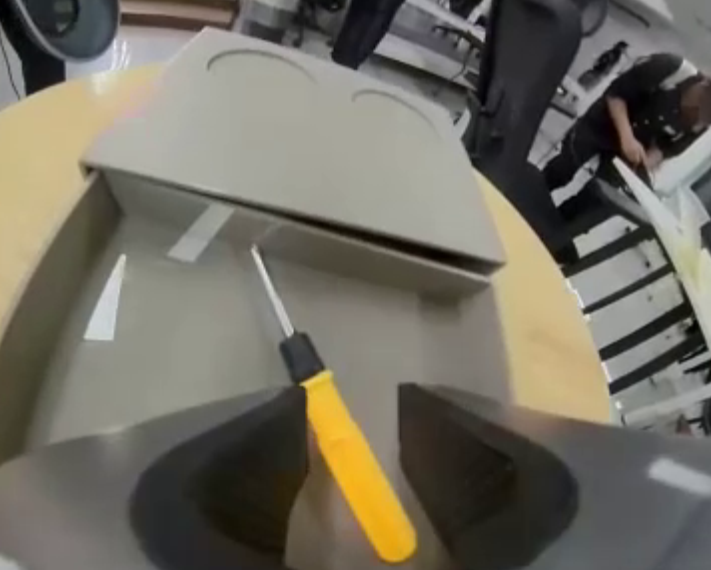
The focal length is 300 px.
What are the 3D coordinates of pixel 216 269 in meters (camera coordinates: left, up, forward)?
(0.073, 0.007, 0.149)

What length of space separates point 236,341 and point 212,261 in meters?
0.045

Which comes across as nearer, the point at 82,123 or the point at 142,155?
the point at 142,155

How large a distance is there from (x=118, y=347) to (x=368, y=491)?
0.124m

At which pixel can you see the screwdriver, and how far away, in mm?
[332,417], 127 mm

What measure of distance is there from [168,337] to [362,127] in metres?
0.177

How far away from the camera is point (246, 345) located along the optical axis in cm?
14.1

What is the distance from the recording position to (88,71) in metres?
1.006

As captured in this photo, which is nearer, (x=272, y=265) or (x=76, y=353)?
(x=76, y=353)

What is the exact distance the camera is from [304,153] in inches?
6.17

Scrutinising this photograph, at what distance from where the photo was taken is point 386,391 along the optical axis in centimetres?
15.6

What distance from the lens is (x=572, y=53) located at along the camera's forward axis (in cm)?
37.2

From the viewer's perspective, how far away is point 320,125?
0.573ft

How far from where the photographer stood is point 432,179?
19.3 cm

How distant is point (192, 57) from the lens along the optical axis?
0.520 feet

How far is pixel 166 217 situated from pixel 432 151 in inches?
7.45

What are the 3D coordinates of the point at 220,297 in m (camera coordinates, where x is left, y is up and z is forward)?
(0.068, -0.007, 0.145)

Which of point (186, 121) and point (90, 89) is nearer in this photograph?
point (186, 121)
